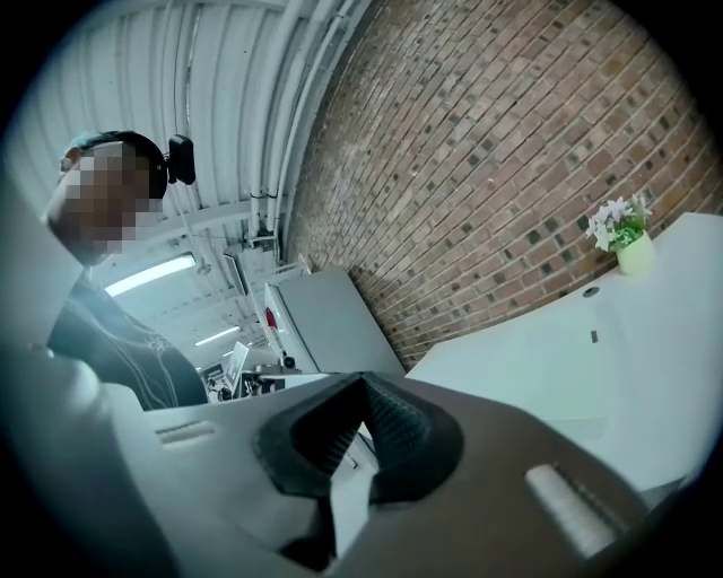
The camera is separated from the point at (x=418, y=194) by 27.6 inches.
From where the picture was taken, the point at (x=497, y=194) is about 18.3 inches away.
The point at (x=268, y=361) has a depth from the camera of 8.6 inches.
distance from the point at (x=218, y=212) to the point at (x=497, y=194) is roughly 91.3 inches
